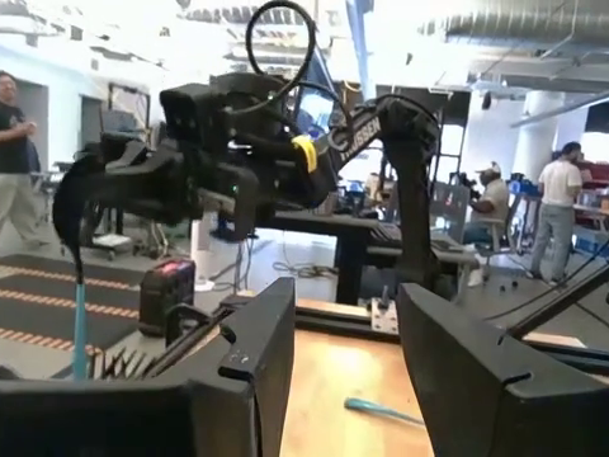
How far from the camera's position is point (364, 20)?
3235 millimetres

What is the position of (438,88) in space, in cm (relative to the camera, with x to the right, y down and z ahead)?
(170.2, -178.0, 519.3)

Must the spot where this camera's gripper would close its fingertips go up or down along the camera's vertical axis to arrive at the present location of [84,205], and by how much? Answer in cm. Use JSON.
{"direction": "up", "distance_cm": 3.6}

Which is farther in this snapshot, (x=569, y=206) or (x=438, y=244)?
(x=569, y=206)

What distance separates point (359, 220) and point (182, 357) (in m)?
0.820

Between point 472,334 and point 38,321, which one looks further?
point 38,321

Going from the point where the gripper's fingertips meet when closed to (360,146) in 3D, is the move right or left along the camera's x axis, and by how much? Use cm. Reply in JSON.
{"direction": "right", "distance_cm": 6.1}

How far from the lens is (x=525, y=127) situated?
500.3cm

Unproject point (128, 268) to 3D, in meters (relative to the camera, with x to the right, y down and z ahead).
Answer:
(-1.523, 0.348, 3.579)

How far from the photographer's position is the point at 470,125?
5.117 metres

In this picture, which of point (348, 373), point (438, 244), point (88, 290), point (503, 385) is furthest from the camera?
point (88, 290)

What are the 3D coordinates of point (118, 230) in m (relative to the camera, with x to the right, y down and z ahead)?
(-1.928, 0.021, 4.289)

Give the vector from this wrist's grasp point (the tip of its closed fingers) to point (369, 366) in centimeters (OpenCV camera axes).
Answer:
(9.2, 19.9, 54.1)

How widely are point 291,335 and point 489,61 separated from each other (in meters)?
5.708

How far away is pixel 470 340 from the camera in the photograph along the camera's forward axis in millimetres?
71

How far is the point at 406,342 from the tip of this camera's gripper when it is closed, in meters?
0.019

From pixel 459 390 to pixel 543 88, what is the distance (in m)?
5.897

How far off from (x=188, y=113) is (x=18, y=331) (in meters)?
2.553

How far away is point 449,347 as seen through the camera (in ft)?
0.241

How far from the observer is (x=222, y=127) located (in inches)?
13.58

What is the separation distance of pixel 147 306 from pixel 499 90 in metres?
4.801

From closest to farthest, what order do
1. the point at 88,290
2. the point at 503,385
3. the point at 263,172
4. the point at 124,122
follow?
the point at 503,385, the point at 263,172, the point at 88,290, the point at 124,122

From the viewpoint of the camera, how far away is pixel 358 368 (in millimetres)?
637

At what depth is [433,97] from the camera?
17.132 feet

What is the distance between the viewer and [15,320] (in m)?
2.412

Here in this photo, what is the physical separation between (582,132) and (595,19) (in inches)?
65.43

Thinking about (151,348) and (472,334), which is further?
(151,348)
